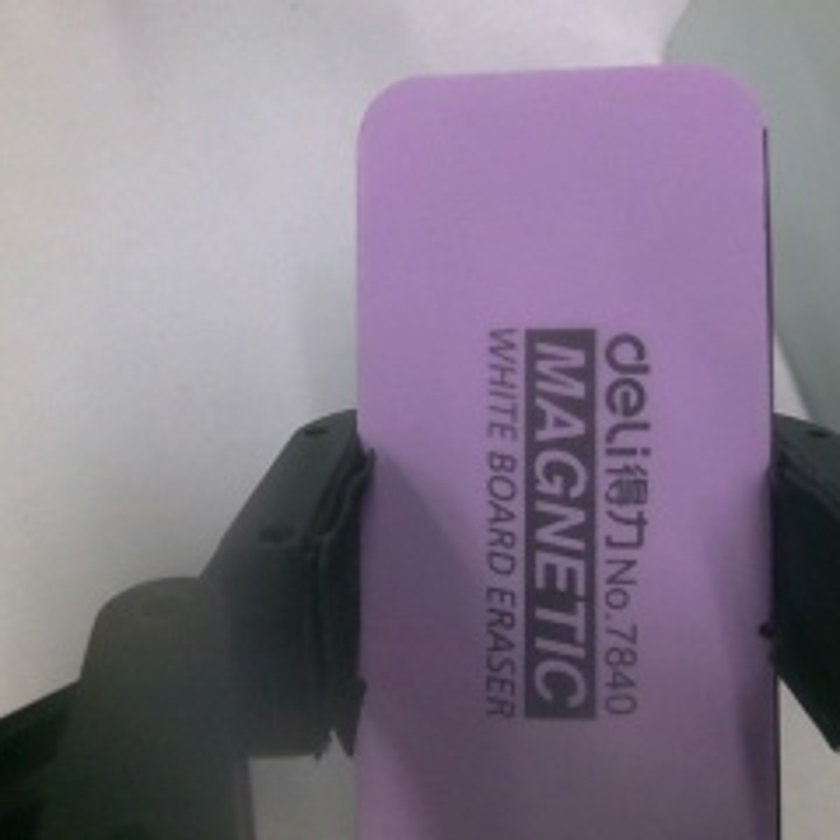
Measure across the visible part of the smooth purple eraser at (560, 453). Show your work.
True size ≈ 4.5 cm
Edges: (376, 453), (768, 453)
Size in pixels = 768 - 376 = 392 px
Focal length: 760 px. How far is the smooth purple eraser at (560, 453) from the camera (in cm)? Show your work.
Distance = focal length × true size / size in pixels = 760 × 4.5 / 392 = 8.7 cm
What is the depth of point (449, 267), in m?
0.089
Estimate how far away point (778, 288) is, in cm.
16.7
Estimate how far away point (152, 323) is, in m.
0.172
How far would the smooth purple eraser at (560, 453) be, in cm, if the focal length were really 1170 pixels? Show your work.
Distance = focal length × true size / size in pixels = 1170 × 4.5 / 392 = 13.4 cm
